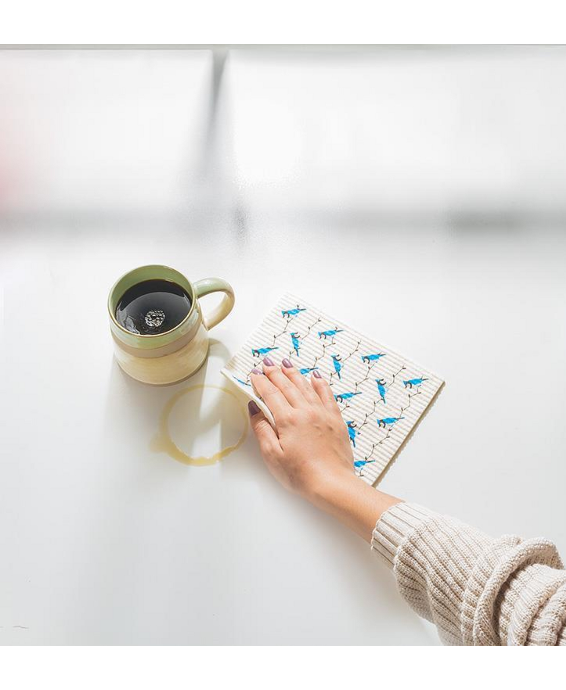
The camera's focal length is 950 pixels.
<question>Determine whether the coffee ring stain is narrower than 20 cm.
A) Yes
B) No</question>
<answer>A</answer>
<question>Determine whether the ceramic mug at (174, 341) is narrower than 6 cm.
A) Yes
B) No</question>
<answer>B</answer>
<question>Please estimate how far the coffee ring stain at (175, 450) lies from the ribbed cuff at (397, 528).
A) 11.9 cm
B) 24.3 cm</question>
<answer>B</answer>
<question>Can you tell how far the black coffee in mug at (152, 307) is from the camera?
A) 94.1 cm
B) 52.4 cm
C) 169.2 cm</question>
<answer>A</answer>
